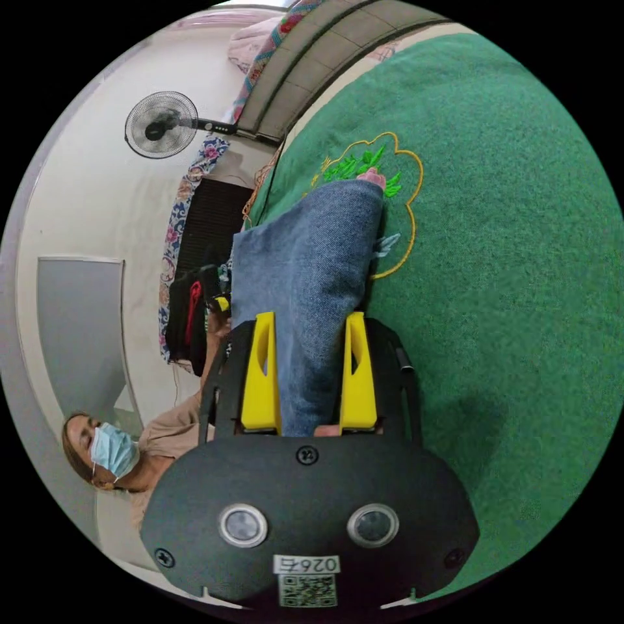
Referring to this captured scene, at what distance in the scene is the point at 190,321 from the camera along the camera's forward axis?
2.602 ft

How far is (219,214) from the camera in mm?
1186

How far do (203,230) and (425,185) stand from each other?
1524 millimetres

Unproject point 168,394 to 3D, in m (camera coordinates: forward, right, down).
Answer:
(1.398, -1.459, 0.783)

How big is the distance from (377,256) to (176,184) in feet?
5.76

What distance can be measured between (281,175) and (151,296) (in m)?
1.44

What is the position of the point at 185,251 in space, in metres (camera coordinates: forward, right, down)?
(1.157, -0.982, -0.511)

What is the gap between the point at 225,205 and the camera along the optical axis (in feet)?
3.88

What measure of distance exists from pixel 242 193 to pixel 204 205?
0.32 meters

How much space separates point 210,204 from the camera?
1128mm

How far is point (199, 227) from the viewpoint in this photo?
45.13 inches

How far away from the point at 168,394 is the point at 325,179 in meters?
2.13

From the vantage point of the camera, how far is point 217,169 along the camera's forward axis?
107.1 cm

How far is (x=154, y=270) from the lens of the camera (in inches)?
44.04

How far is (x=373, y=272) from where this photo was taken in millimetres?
160

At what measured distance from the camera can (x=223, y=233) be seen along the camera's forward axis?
1.25 metres

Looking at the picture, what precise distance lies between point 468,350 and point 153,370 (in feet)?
6.73

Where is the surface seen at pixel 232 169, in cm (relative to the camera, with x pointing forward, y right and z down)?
(114.6, -67.2, -123.6)
